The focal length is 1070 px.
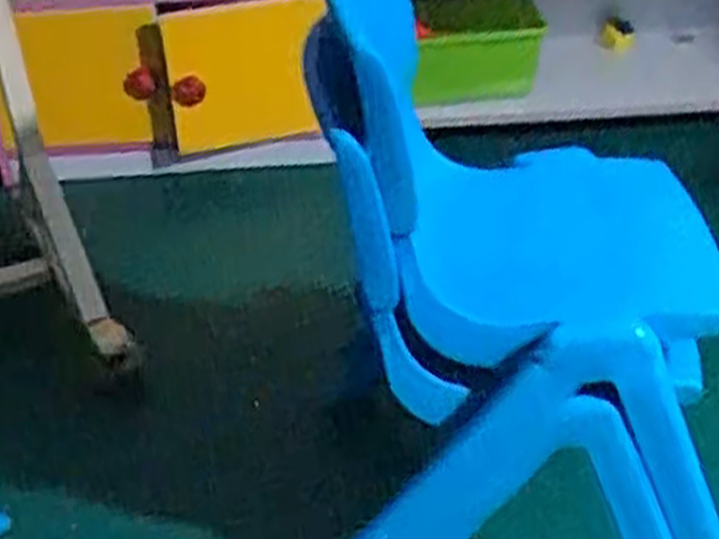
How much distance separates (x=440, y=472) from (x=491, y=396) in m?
0.078

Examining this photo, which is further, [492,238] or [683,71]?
[683,71]

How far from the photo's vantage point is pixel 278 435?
1.091m

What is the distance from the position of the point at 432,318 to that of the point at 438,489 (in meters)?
0.135

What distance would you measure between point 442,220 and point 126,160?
2.751 ft

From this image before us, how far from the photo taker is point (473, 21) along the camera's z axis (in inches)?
70.62

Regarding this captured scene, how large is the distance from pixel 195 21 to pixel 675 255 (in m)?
0.743

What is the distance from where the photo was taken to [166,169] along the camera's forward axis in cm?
165.3

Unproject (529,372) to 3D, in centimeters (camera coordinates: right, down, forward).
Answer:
(12.5, 7.6, 78.3)

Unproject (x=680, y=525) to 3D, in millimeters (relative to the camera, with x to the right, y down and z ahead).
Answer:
(256, 204, 851)

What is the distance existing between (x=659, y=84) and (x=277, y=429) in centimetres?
93.0

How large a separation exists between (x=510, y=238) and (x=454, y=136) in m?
0.693

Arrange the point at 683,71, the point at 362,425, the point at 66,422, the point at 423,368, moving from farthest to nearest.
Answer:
the point at 683,71, the point at 66,422, the point at 362,425, the point at 423,368

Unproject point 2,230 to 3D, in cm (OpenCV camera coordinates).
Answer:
(-46.7, -5.1, 139.1)

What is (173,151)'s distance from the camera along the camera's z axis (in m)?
1.623

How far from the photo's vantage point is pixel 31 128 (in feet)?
4.067

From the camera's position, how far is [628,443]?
2.735ft

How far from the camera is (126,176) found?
5.605ft

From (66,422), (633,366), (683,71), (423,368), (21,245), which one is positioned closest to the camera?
(633,366)

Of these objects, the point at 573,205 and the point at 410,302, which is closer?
the point at 410,302

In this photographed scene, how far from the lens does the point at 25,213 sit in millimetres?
1340

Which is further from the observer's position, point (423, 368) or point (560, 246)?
point (560, 246)

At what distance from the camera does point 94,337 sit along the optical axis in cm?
122.1
